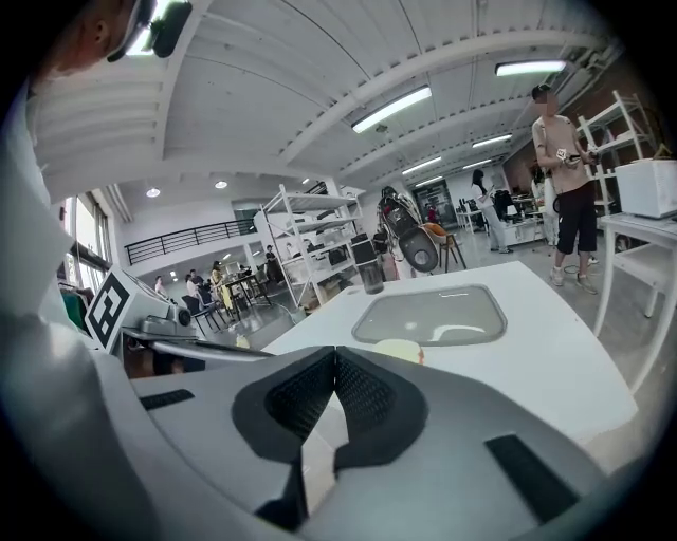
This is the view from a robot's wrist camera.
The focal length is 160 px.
What is the depth value of the plate seen at (x=433, y=315)?
[A] 0.37 m
[B] 0.68 m
[C] 1.25 m

A

Answer this for the image: the bread seen at (x=400, y=350) closer to the camera than point (x=244, y=302)?
[A] Yes
[B] No

A

How far away does point (x=377, y=348) sit from the point where this was shot?
[A] 0.57 m
[B] 0.29 m

B

Please tell me the depth of point (x=399, y=291) as seen from the camera.
[A] 1.55 m
[B] 0.60 m
[C] 0.97 m
[D] 2.49 m

B

Give the depth of point (x=407, y=141) relative to the camera.
[A] 12.28 m
[B] 5.95 m
[C] 1.39 m
[D] 2.88 m

D

